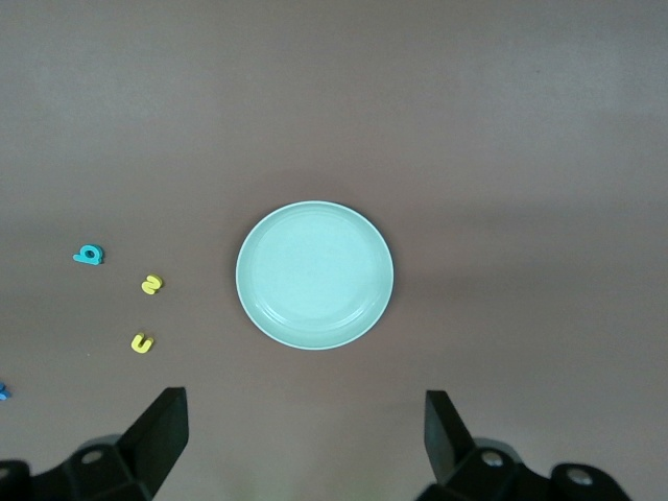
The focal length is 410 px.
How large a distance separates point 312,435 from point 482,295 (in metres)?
0.323

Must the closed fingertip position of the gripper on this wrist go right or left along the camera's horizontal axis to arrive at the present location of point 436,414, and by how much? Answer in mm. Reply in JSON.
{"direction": "right", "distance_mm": 43}

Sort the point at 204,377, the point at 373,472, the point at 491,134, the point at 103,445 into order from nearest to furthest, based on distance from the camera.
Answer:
the point at 103,445
the point at 491,134
the point at 204,377
the point at 373,472

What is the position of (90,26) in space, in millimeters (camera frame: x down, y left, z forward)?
(-251, 274, 445)

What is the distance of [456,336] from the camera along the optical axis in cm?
56.4

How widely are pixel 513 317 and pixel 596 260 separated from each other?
0.134 meters

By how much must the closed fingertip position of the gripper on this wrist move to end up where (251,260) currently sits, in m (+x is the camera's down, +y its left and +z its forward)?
(-0.049, 0.098, 0.349)

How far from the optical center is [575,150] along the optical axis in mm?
500

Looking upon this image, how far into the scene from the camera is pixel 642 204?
0.521 metres

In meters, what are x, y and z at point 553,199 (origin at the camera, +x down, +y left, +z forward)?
(-0.067, -0.279, 0.516)

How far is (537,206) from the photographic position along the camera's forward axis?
51.7 cm

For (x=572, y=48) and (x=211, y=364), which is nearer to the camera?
(x=572, y=48)

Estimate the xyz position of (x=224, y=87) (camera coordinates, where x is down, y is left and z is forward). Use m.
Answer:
(-0.192, 0.130, 0.467)

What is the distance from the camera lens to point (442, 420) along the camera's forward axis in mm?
125

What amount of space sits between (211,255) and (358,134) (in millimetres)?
241

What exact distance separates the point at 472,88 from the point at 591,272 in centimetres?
29.8

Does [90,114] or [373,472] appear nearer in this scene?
[90,114]

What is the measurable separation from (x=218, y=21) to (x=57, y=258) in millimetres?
356

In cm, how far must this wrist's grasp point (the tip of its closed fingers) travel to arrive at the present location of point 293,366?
42.1

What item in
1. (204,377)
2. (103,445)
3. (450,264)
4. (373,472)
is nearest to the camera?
(103,445)

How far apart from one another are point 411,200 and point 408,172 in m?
0.036

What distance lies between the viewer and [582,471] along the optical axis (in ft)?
0.316

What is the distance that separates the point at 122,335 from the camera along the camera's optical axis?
54.8cm

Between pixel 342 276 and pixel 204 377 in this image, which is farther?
pixel 204 377

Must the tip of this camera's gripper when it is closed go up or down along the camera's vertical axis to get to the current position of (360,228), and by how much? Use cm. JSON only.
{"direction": "up", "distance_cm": 9.0}

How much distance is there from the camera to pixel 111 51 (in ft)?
1.483

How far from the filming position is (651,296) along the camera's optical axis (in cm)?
55.7
